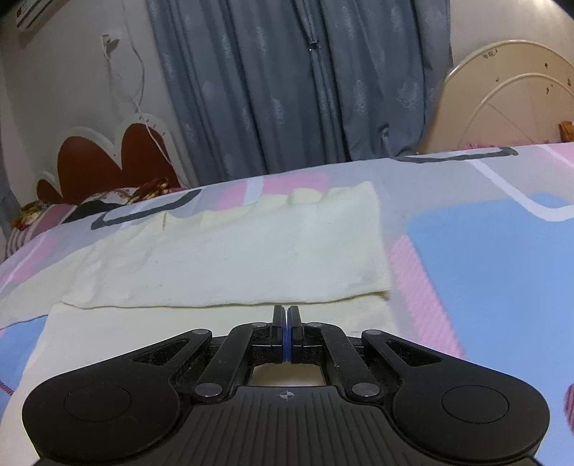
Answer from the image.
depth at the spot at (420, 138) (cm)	101.2
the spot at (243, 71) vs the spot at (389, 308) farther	spot at (243, 71)
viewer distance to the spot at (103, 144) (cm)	123.0
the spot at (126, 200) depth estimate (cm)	114.9
